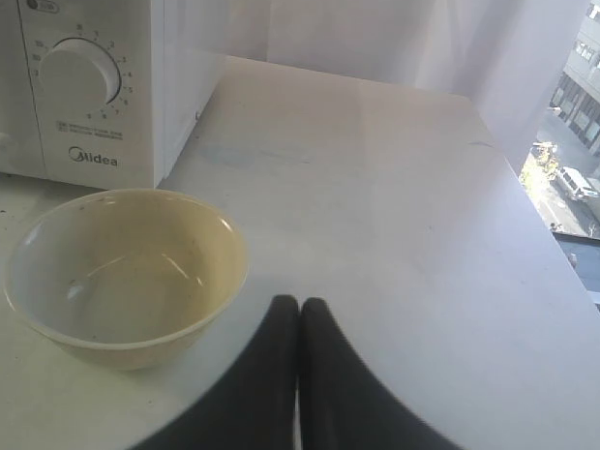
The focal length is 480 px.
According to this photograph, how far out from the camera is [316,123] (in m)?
0.588

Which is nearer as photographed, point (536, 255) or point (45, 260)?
point (45, 260)

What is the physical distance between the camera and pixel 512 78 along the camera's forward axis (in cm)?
75.0

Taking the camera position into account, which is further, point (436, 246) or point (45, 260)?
point (436, 246)

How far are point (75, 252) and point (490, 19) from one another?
0.668m

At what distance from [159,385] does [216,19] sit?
0.393 meters

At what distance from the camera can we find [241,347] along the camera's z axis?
0.308m

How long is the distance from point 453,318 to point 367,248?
9.0 centimetres

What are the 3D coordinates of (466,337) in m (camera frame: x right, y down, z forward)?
(0.119, 0.080, 0.346)

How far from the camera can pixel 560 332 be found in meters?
0.364

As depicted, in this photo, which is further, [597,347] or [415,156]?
[415,156]

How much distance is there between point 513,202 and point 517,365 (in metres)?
0.224

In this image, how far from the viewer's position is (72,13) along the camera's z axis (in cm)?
29.4

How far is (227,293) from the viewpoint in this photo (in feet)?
0.921

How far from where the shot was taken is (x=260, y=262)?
0.374m

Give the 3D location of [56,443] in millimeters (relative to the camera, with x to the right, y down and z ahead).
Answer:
(-122, 110, 246)

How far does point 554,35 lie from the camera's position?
0.697 m
